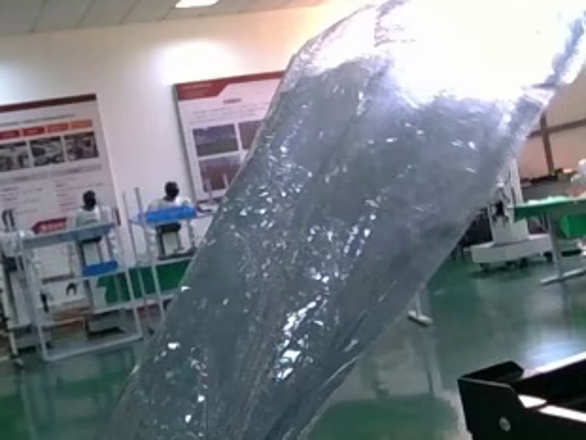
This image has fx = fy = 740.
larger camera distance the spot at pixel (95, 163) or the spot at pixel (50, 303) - the spot at pixel (95, 163)
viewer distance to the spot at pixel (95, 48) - 25.3 ft
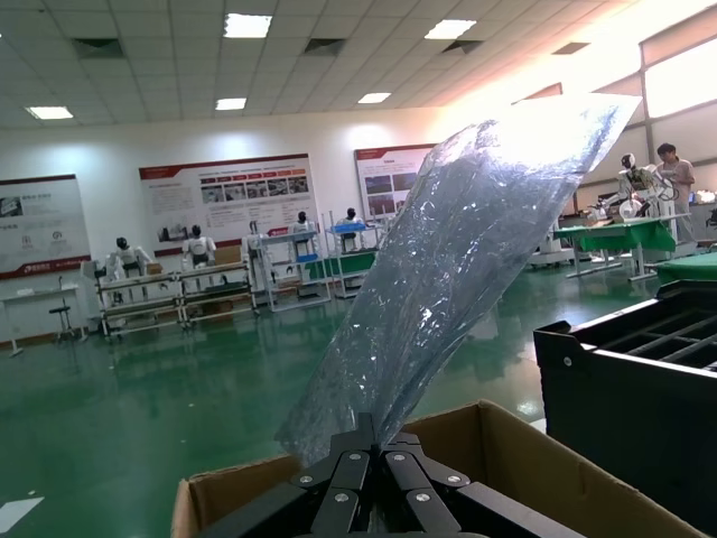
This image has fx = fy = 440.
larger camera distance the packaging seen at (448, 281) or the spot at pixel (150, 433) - the spot at pixel (150, 433)
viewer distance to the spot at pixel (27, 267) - 20.2 ft
